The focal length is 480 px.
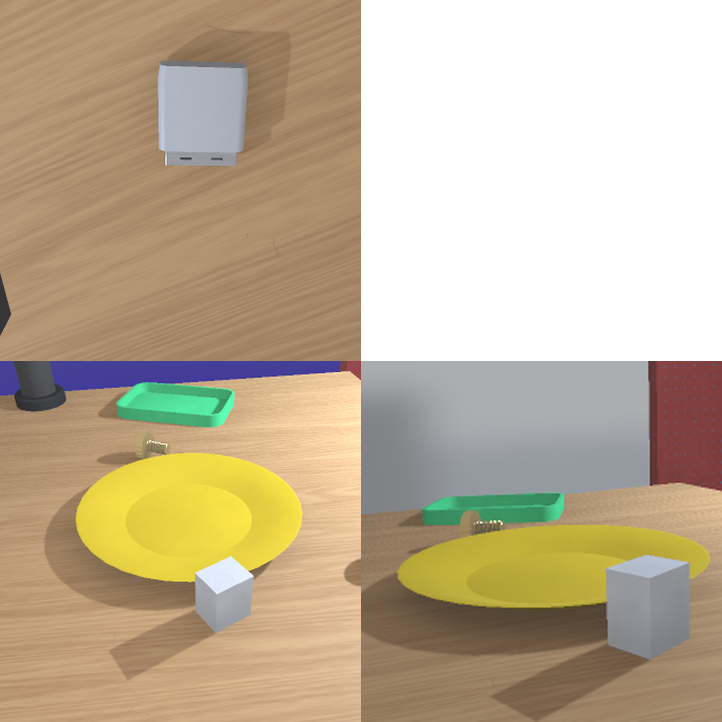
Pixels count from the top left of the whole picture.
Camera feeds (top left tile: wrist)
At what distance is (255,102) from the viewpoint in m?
0.218

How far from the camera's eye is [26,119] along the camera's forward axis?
22.4 cm

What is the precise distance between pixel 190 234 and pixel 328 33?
0.118 meters

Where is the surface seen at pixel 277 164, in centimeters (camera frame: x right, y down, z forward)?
(4.7, -0.8, 23.2)

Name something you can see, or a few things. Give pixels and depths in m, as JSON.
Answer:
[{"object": "plug", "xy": [202, 111], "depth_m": 0.209}]

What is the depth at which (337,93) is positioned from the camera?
216 millimetres

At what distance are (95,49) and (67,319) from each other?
15.0cm

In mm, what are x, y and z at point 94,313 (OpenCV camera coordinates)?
(-47, 73, 273)

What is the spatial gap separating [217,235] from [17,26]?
0.436 feet

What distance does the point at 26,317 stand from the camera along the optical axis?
274 mm

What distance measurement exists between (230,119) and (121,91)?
0.050 meters

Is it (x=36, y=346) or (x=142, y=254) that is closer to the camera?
(x=142, y=254)

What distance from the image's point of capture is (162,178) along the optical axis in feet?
0.774

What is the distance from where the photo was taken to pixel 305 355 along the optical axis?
0.288 metres

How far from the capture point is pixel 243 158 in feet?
0.758

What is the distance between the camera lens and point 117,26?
0.205 metres
